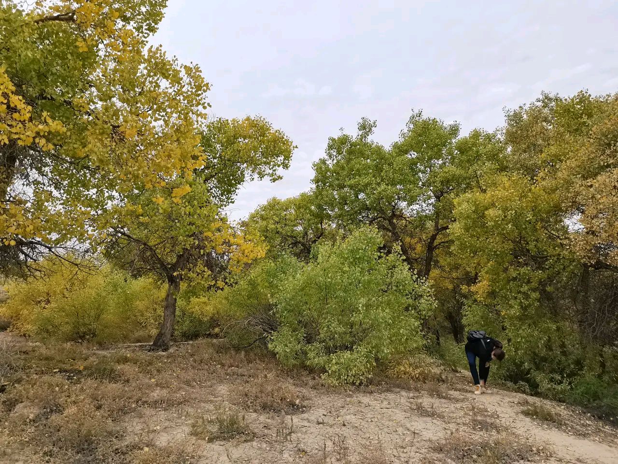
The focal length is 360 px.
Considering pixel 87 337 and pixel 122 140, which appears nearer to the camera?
pixel 122 140

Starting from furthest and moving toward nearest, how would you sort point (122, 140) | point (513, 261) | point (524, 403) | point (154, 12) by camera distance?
1. point (513, 261)
2. point (524, 403)
3. point (154, 12)
4. point (122, 140)

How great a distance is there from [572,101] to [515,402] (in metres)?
11.1

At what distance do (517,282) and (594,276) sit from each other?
106 inches

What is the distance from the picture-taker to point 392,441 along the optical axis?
220 inches

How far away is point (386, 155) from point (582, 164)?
9.04 m

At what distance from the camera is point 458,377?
1055cm

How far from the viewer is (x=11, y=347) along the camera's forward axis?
9.34 m

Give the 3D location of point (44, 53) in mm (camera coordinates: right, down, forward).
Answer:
(-3625, -2435, 4898)

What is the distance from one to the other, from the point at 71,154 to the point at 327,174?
15228 mm

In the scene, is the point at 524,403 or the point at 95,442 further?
the point at 524,403

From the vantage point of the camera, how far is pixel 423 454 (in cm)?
517

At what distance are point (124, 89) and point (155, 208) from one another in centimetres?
467

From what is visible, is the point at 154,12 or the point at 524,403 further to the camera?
the point at 524,403

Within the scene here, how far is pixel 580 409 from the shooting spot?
8.48 metres

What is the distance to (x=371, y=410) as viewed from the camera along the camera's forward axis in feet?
23.2

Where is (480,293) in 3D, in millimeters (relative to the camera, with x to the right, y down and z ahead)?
(6588, 2363, 13734)

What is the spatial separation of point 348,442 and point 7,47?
7.11 m

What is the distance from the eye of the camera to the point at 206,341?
517 inches

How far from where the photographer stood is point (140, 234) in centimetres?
1125

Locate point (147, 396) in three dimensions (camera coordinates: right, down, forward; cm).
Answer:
(-316, 322, 700)

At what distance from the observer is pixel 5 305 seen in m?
14.6

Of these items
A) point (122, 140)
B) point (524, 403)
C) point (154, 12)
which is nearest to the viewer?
point (122, 140)
